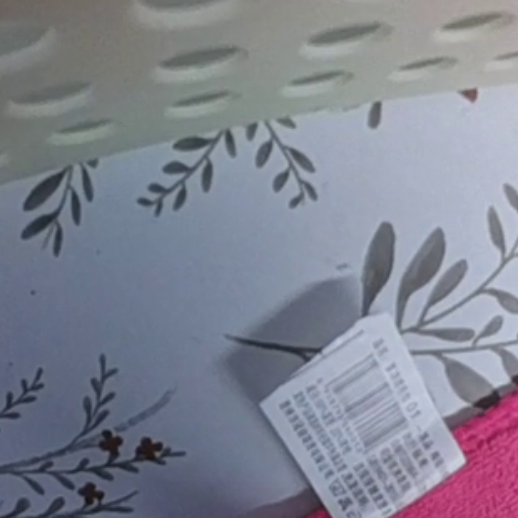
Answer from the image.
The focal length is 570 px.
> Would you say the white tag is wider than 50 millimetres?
No.
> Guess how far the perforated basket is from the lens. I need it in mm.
Approximately 47 millimetres.
